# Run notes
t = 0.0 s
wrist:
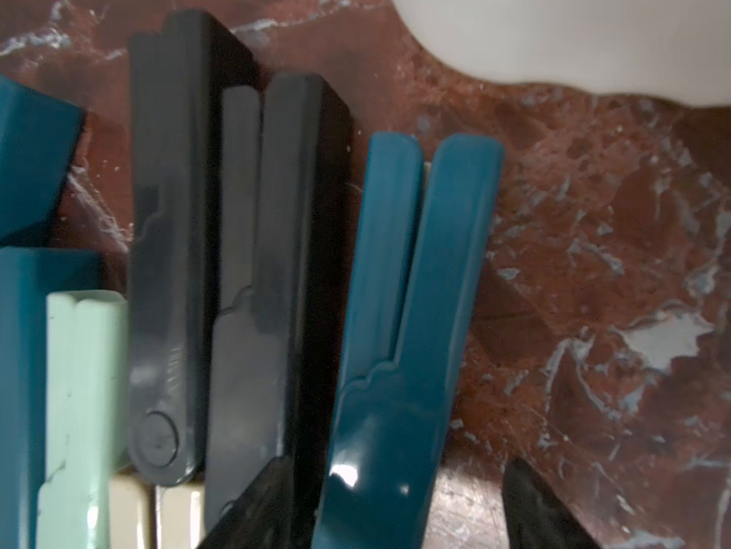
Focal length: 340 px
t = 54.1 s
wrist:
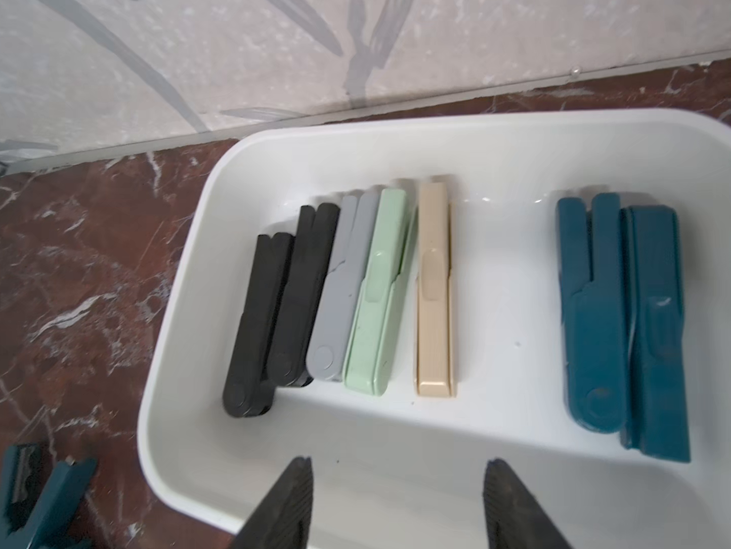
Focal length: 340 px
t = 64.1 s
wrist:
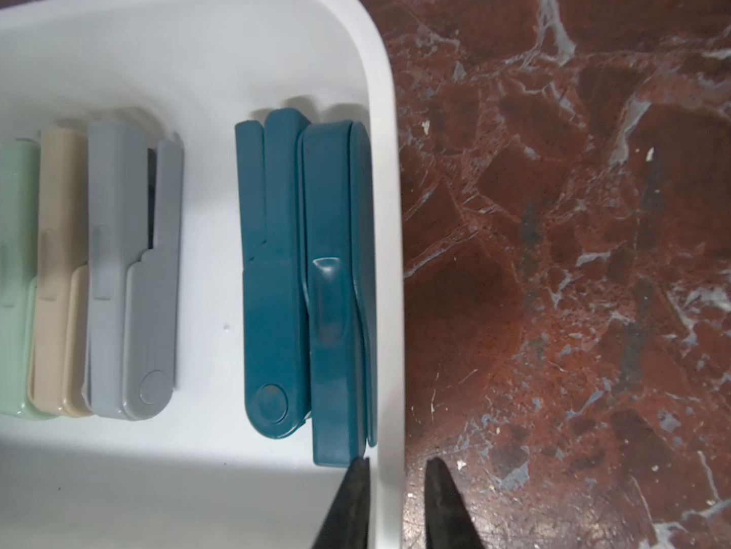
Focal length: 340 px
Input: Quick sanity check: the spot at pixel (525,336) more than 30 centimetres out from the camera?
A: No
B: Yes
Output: A
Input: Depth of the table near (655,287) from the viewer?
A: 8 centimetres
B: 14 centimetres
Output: B
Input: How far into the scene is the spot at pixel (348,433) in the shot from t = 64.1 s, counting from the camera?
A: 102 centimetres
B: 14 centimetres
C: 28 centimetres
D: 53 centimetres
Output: B
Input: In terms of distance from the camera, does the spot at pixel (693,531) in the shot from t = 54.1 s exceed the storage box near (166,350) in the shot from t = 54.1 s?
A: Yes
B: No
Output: B
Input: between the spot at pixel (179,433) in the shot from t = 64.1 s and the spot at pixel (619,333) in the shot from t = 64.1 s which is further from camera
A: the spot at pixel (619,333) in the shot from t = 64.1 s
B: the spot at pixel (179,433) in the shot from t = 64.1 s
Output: B
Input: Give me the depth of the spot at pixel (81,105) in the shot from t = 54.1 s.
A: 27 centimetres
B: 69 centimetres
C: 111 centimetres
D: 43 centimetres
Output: D
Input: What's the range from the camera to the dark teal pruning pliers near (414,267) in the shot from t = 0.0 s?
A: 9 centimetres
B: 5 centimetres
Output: A
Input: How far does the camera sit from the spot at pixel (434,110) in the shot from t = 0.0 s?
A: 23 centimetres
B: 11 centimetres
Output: B
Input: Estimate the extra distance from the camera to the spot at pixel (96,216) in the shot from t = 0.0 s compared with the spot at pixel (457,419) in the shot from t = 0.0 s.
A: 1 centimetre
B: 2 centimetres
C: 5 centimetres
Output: C
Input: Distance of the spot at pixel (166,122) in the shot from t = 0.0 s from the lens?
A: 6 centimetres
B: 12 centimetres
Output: B
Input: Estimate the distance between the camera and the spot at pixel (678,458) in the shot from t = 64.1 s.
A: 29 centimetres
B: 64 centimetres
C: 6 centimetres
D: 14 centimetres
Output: D
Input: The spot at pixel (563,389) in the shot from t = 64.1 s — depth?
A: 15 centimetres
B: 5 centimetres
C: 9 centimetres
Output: A
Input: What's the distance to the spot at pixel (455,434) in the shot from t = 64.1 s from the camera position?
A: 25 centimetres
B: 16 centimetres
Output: B
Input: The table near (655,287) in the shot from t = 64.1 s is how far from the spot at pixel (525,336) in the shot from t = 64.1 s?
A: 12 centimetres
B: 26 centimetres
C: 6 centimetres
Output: C
